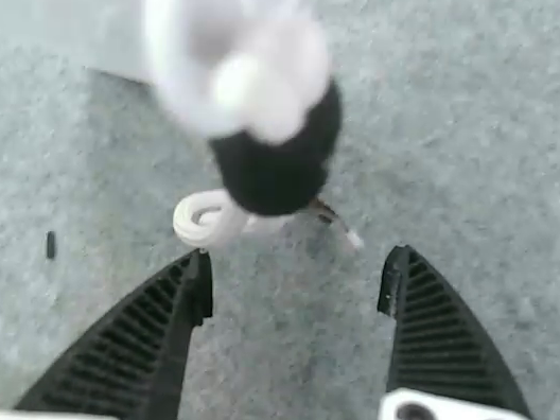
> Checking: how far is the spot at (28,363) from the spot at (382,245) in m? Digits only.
0.153
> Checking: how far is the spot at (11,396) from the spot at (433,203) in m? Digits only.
0.191
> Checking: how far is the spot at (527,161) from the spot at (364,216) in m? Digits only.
0.077
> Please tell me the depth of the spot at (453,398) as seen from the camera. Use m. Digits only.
0.086
